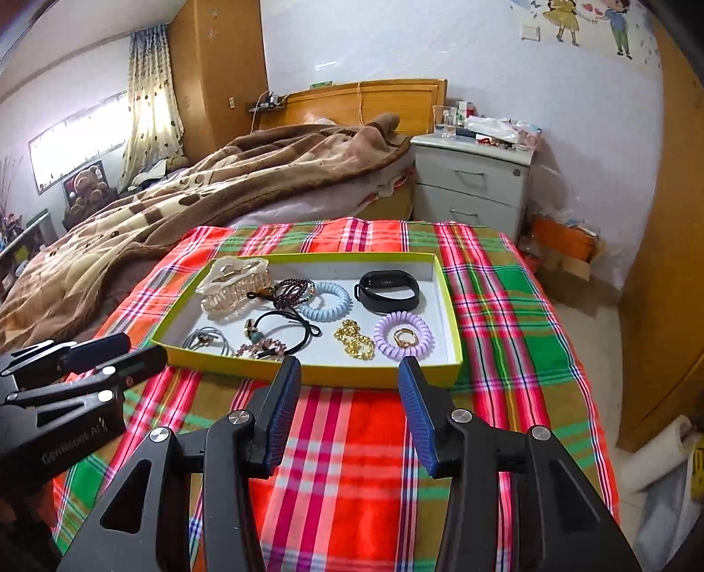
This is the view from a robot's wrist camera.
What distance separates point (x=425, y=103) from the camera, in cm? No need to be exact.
105
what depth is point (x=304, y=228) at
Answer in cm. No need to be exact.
44
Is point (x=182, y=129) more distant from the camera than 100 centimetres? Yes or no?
yes
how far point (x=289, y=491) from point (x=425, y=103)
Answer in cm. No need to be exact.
139
